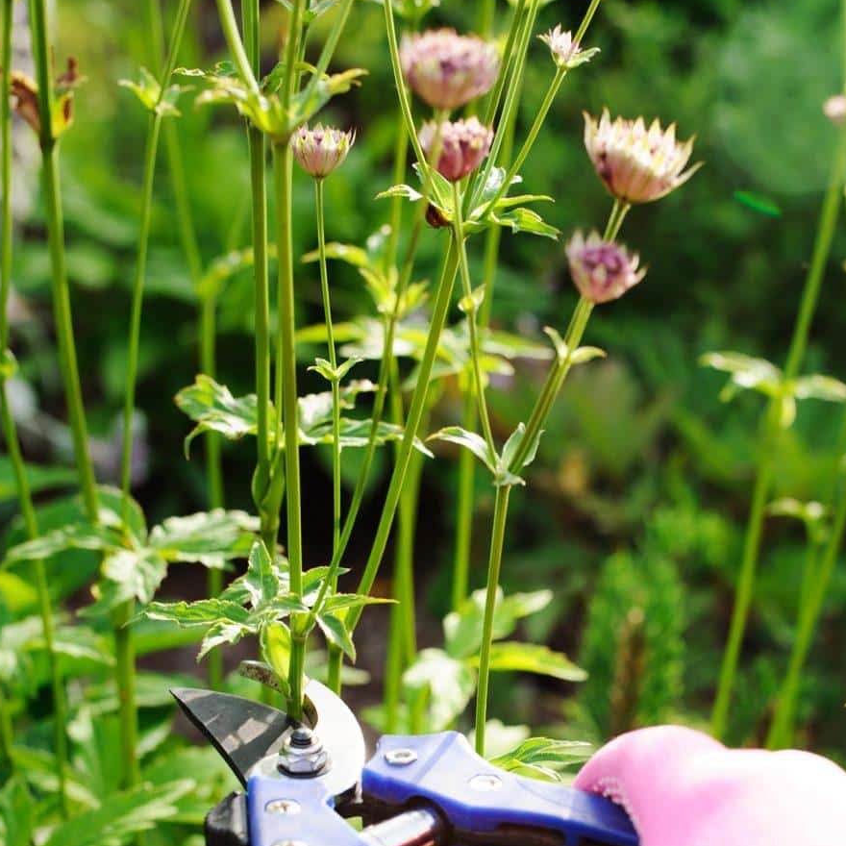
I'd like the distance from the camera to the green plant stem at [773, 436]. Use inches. Somewhere near 31.1 in.
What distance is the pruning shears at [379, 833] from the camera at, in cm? It's about 47.9 cm away.
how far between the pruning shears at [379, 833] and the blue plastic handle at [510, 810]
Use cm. approx 3.2 cm
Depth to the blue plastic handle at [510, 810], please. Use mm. Close to 490 mm.
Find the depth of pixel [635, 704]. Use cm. The depth is 90.7 cm.
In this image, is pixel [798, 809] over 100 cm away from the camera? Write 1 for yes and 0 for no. 0
